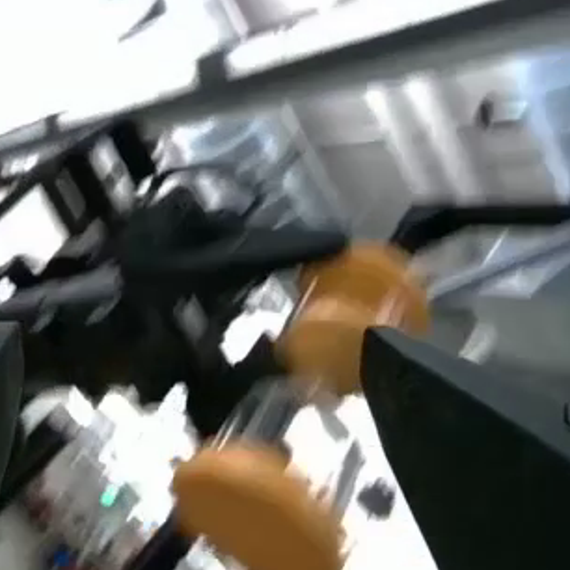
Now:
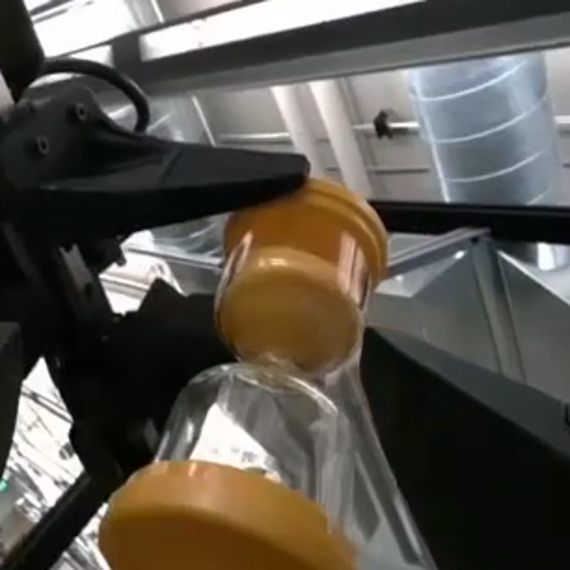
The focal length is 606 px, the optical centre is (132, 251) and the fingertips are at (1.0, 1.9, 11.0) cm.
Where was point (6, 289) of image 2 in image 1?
[139, 338]
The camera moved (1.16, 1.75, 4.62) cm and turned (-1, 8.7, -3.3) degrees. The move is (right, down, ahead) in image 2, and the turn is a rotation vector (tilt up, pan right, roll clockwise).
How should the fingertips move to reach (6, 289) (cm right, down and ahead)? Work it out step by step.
In image 1: (139, 338)
Lens distortion: small
With the camera's turn undone = (139, 338) rotated by (1, -8.7, 3.3) degrees = (42, 326)
Parallax in y = 326 - 289 = 37 px
Pixels from centre = 326 - 251 = 75 px
Depth = (focal length · move down - pixels from centre · move ahead) / parallax = (606 · 1.75 - 75 · 4.62) / 37 = (1060.5 - 346.5) / 37 = 714 / 37 = 19.3 cm
Right of the camera = (x - centre x) · depth / focal length = (6 - 132) · 19.3 / 606 = -4.0 cm
Down from the camera = (y - centre y) · depth / focal length = (289 - 251) · 19.3 / 606 = 1.2 cm
From the fingertips = (right, down, depth) - fingertips = (-4.0, 1.2, 19.3) - (1.0, 1.9, 11.0) = (-5.0, -0.7, 8.3) cm
Between the fingers? no
